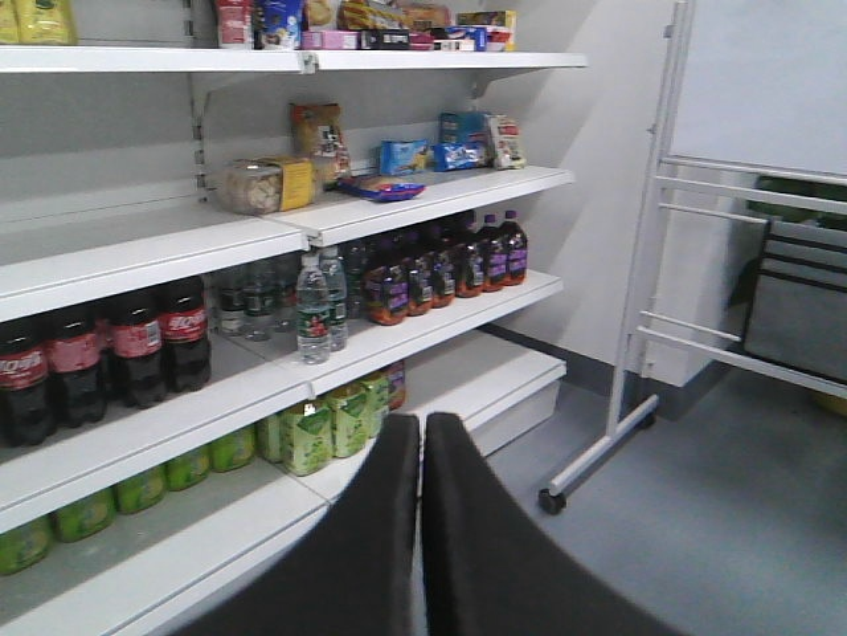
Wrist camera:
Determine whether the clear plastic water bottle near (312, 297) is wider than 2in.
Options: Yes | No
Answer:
Yes
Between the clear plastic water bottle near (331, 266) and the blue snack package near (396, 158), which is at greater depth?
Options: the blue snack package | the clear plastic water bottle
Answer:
the blue snack package
